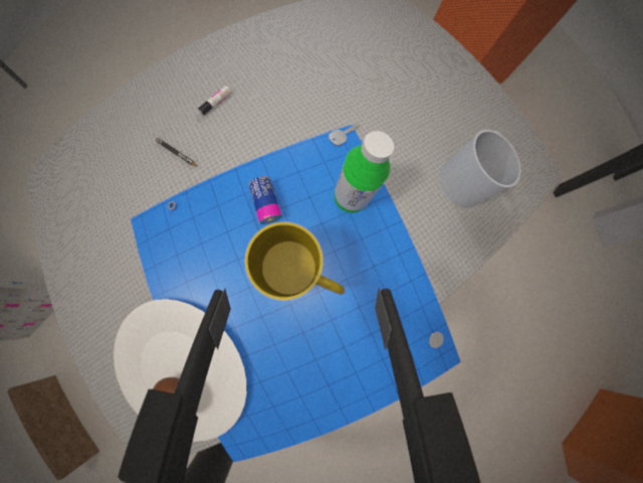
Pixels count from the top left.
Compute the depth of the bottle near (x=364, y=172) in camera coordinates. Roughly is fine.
28 cm
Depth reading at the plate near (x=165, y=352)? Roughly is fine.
34 cm
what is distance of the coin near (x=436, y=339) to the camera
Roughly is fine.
38 cm
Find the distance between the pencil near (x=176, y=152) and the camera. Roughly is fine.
39 cm
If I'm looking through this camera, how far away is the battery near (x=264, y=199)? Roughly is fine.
36 cm
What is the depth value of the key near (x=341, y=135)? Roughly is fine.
42 cm
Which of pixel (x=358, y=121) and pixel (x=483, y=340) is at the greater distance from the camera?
pixel (x=483, y=340)
